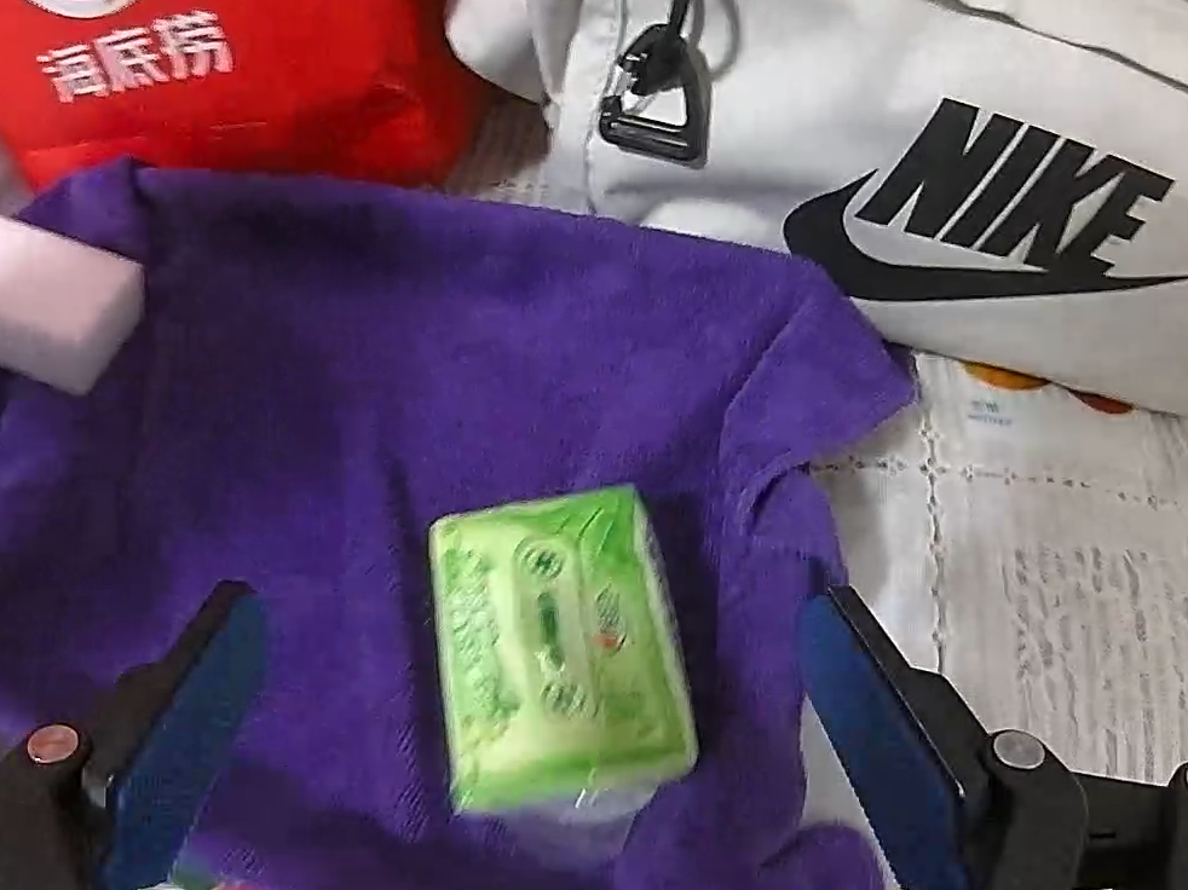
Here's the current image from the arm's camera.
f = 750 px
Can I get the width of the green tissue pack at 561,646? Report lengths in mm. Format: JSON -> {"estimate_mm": 55}
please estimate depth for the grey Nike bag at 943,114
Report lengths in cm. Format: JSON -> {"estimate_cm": 16.3}
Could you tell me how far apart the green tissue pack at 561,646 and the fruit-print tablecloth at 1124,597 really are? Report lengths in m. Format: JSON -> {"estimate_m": 0.180}
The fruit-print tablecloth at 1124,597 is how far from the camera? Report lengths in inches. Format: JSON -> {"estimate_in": 6.8}
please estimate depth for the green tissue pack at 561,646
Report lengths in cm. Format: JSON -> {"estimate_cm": 16.2}
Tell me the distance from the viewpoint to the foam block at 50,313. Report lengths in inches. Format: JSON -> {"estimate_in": 9.0}
